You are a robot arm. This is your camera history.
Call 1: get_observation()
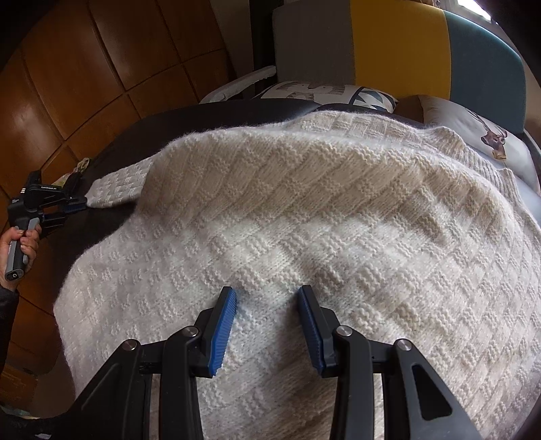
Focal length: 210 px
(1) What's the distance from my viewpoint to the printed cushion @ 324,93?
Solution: about 0.524 meters
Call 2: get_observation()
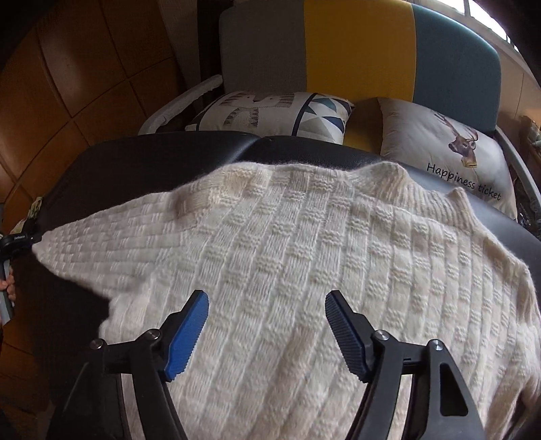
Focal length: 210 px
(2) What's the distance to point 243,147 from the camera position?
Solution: about 0.251 meters
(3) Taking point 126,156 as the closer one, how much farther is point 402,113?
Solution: about 0.087 meters
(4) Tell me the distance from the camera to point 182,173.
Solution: about 0.244 meters
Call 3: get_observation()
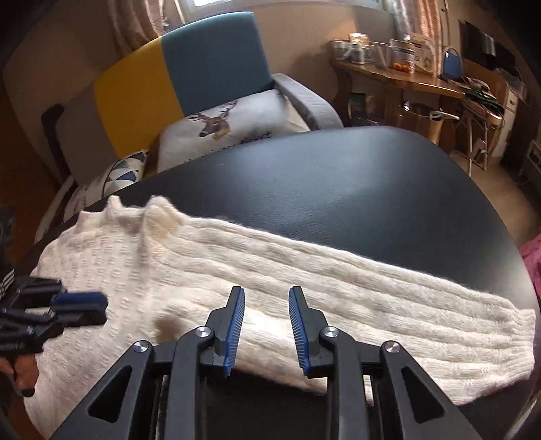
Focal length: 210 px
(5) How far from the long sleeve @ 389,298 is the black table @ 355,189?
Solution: about 0.126 meters
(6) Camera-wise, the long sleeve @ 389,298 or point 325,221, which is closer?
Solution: the long sleeve @ 389,298
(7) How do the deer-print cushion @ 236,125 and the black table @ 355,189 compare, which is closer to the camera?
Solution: the black table
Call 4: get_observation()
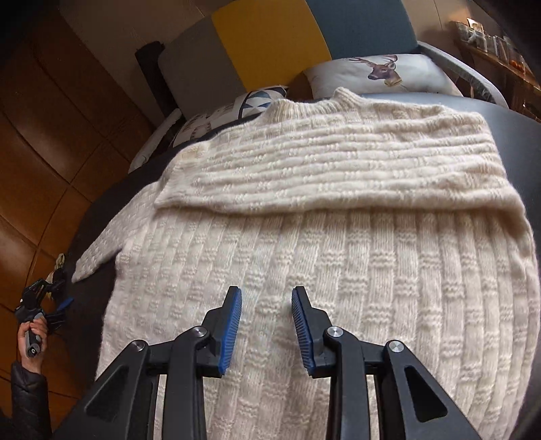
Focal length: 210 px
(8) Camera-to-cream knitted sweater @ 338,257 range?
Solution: about 0.143 meters
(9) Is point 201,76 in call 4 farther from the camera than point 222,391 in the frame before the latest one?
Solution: yes
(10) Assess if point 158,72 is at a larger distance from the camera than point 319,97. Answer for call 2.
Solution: yes
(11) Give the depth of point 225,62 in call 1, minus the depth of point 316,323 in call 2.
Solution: 0.889 meters
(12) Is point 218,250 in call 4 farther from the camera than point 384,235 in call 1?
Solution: yes
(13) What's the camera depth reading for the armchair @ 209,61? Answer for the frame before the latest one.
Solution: about 0.557 meters
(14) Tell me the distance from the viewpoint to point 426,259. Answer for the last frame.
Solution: about 0.111 meters
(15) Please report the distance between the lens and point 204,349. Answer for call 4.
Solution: about 0.071 meters
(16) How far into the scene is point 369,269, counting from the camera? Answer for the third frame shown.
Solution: about 0.158 meters
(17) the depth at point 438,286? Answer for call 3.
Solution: about 0.131 meters
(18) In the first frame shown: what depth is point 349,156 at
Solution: about 0.127 meters
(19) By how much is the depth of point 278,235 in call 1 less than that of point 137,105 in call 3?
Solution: 0.468 meters
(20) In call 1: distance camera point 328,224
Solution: about 0.133 meters
